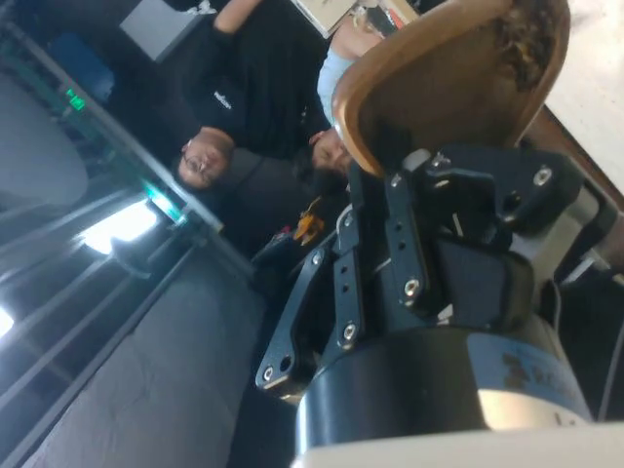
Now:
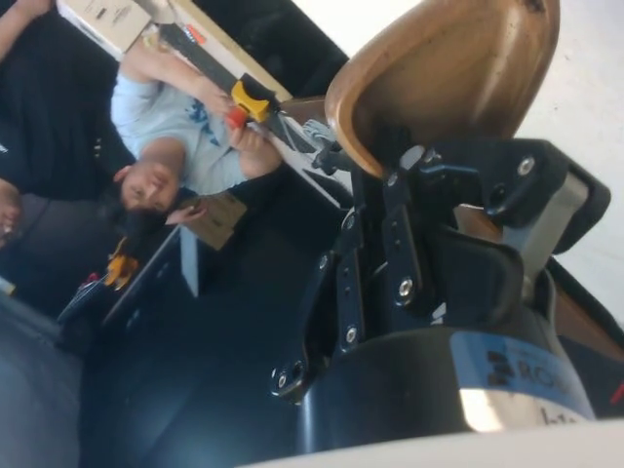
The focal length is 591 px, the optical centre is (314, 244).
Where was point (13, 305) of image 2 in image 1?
[219, 243]
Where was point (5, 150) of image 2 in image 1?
[229, 107]
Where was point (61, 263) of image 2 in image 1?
[264, 214]
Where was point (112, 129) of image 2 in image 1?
[317, 98]
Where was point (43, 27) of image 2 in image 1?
[276, 1]
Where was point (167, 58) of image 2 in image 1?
[370, 38]
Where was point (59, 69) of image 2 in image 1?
[283, 40]
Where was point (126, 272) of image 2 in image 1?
[312, 230]
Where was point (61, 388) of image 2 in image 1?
[245, 322]
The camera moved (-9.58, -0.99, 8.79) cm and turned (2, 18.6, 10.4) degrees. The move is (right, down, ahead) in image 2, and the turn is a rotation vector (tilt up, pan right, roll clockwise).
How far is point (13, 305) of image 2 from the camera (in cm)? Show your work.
In image 1: (219, 243)
Lens distortion: small
With the camera's turn undone = (219, 243) rotated by (-2, -18.6, -10.4) degrees = (8, 303)
Parallax in x = 8 - 13 = -5 px, too small to triangulate
Estimated depth: about 413.8 cm
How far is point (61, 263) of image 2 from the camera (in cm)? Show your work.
In image 1: (264, 214)
Lens distortion: small
With the camera's turn undone = (264, 214) rotated by (-2, -18.6, -10.4) degrees = (56, 262)
Parallax in x = 56 - 61 = -5 px, too small to triangulate
Estimated depth: about 433.3 cm
